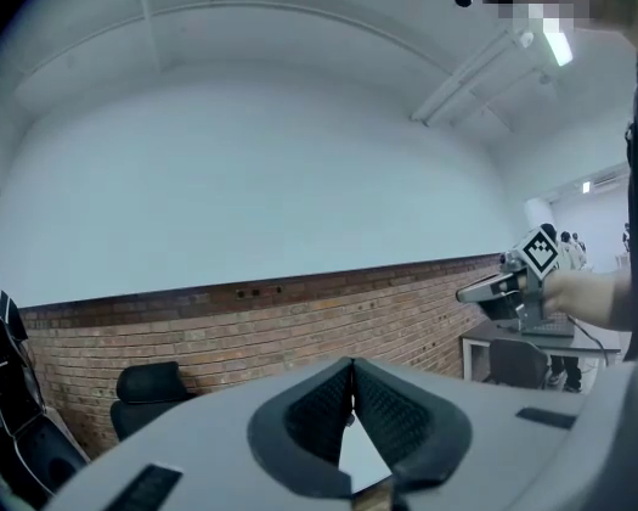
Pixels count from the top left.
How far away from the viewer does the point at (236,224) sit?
82.7 centimetres
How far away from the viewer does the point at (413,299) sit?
116.6 centimetres
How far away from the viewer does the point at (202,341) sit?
80.5 centimetres
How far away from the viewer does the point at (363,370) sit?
8.7 centimetres
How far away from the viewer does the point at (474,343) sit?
108.8 centimetres
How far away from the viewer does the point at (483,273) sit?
148.1 centimetres
